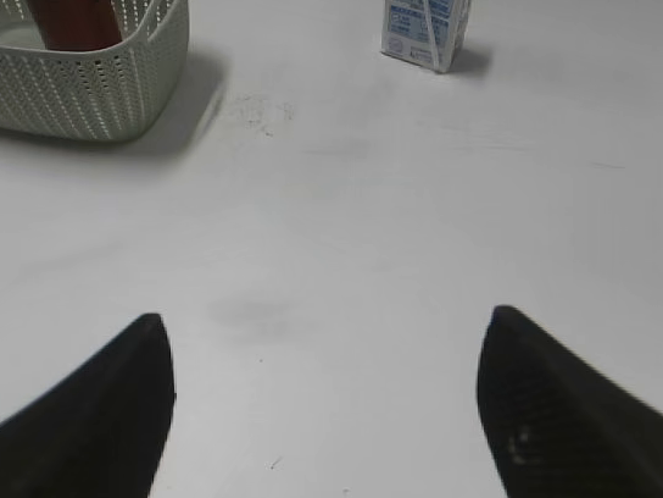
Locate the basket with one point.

x=78, y=78

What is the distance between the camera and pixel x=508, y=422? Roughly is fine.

11 centimeters

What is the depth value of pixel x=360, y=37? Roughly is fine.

53 centimeters

